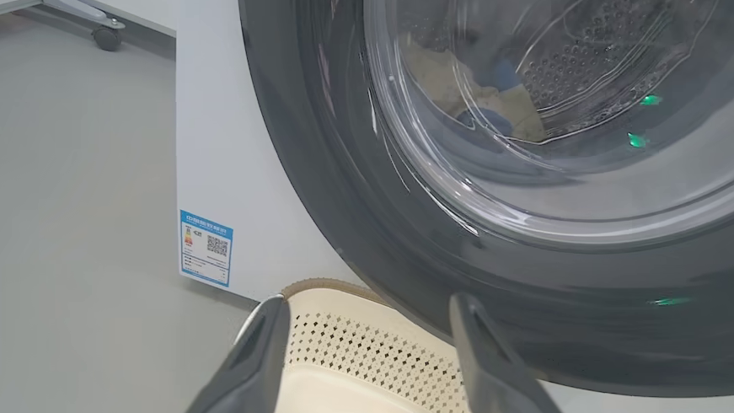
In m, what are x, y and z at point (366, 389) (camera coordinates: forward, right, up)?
(0.451, -0.001, -0.205)

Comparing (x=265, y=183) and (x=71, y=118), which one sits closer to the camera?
(x=265, y=183)

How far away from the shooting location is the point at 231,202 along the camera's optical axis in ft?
1.249

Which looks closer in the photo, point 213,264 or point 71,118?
point 213,264

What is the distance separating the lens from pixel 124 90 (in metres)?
0.768

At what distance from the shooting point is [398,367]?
17.24 inches

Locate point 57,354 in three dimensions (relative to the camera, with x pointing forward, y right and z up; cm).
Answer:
(38.7, -30.3, -14.5)

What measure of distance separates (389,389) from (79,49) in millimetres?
874

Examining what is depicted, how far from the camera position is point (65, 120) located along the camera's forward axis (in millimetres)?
649

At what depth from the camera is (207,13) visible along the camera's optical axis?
28.7cm

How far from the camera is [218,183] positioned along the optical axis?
0.368 meters

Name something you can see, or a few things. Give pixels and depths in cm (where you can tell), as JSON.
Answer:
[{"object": "clothes", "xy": [464, 91]}, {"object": "white washing machine", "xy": [220, 151], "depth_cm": 34.9}, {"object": "perforated steel drum", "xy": [598, 50]}]

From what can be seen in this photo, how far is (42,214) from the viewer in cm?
50.5

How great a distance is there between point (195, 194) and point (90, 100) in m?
0.495

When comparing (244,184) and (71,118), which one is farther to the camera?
(71,118)

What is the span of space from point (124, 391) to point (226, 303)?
140 mm

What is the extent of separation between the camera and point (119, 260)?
491 mm

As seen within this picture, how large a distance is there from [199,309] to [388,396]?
23.8cm
